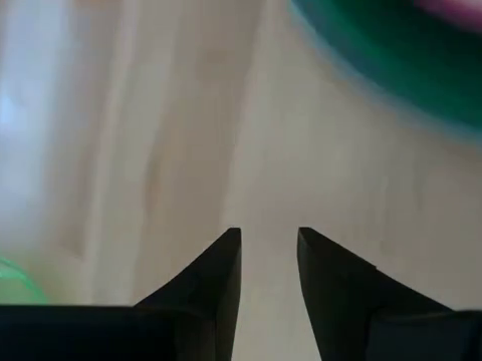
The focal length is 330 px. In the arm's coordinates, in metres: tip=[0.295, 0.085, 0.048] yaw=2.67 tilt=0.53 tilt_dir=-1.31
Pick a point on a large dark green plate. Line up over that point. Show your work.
Large dark green plate: at (477, 80)
Going straight down, the gripper lands at: (302, 225)
Error right in the picture ≈ 0.075 m
Error up in the picture ≈ 0.062 m
Picture right, in the arm's axes = (cos(yaw), sin(yaw)) = (cos(2.67), sin(2.67)) = (-0.891, 0.454)
Picture up, in the arm's axes = (-sin(yaw), cos(yaw)) = (-0.454, -0.891)
Move = error right × picture right + error up × picture up = 0.075 × (-0.891, 0.454) + 0.062 × (-0.454, -0.891) = (-0.095, -0.021) m
Goal = tip + move = (0.295, 0.085) + (-0.095, -0.021) = (0.200, 0.064) m
Length of the move = √((-0.095)² + (-0.021)²) = 0.097 m
Lined up before moving (within 0.02 m)? 0.097 ≥ 0.02, so no
